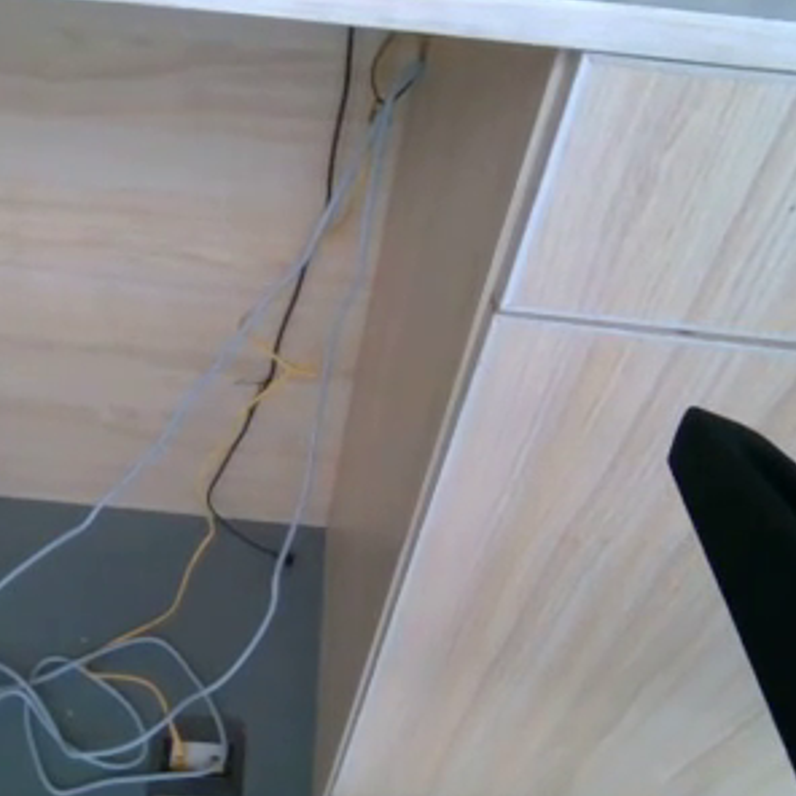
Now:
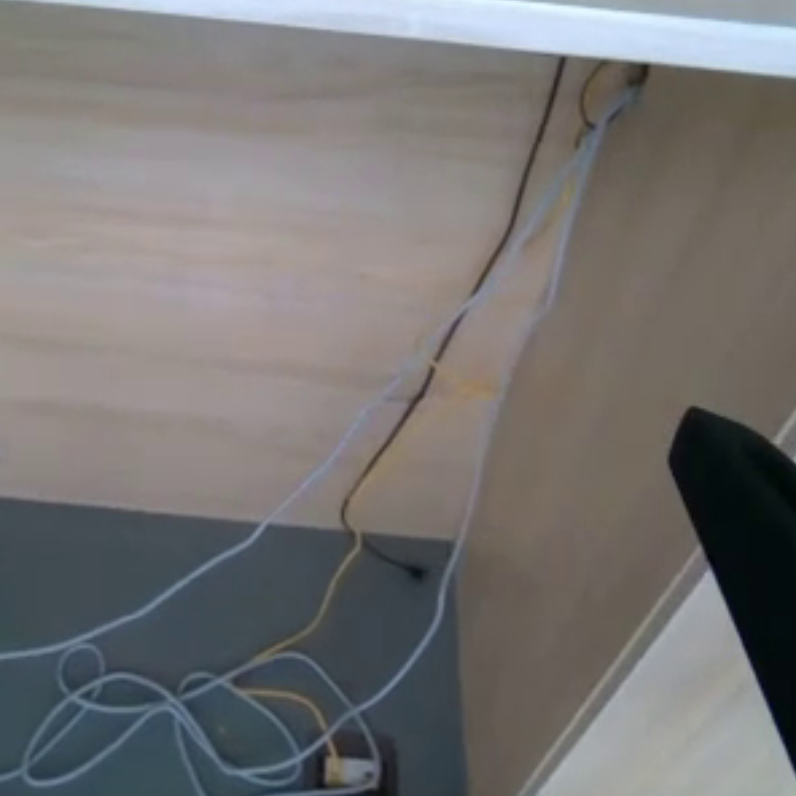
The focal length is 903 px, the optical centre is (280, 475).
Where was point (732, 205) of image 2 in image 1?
[453, 173]
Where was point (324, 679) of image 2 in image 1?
[179, 663]
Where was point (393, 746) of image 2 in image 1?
[243, 730]
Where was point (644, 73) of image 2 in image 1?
[430, 49]
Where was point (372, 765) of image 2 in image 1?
[218, 748]
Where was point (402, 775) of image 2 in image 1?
[248, 759]
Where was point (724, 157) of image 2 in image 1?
[452, 125]
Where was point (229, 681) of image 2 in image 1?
[83, 665]
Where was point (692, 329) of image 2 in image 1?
[431, 299]
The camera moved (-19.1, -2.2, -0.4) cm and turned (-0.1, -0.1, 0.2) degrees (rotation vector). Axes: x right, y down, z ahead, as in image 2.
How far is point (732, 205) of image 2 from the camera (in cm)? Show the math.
In image 1: (453, 173)
Lens distortion: small
Corrected for the turn = (453, 173) rotated by (0.1, 0.1, -0.2) degrees = (454, 171)
Parallax in x = 454 - 732 = -278 px
Pixels from centre = 454 - 280 = 174 px
Depth = (focal length * move right - pixels from centre * move ahead) / parallax = (903 * (-19.1) - 174 * (-0.4)) / (-278) = (-17247.3 - (-69.6)) / (-278) = -17177.7 / (-278) = 61.8 cm
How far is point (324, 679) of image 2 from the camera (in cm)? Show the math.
In image 1: (179, 663)
Lens distortion: small
Corrected for the turn = (179, 663) rotated by (0.1, 0.1, -0.2) degrees = (181, 662)
Parallax in x = 181 - 324 = -143 px
Pixels from centre = 181 - 280 = -99 px
Depth = (focal length * move right - pixels from centre * move ahead) / parallax = (903 * (-19.1) - (-99) * (-0.4)) / (-143) = (-17247.3 - 39.6) / (-143) = -17286.9 / (-143) = 120.9 cm
